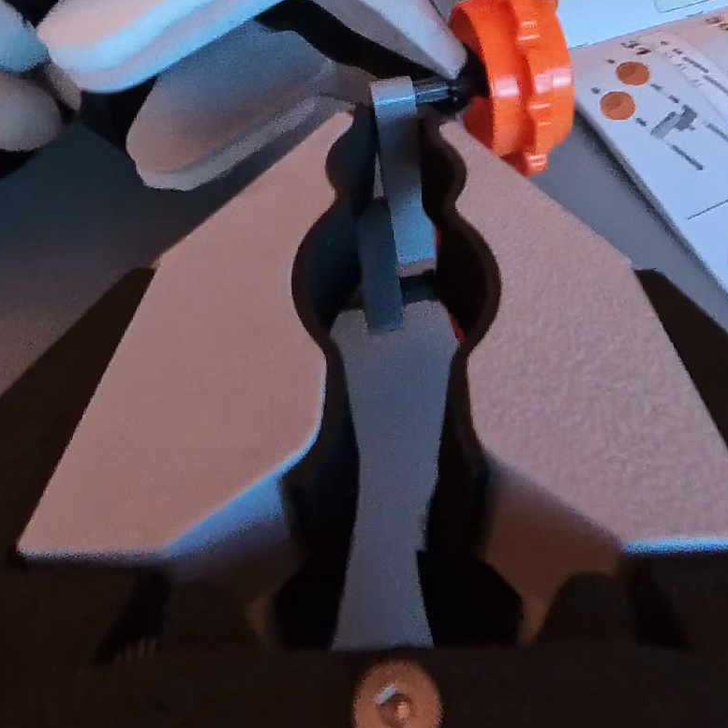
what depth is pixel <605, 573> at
I'd estimate 69 millimeters.
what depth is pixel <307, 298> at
I'd estimate 95 millimeters.
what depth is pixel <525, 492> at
I'd estimate 72 millimeters.
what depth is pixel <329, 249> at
I'd estimate 102 millimeters.
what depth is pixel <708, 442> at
I'd estimate 74 millimeters.
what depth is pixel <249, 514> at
I'd estimate 73 millimeters.
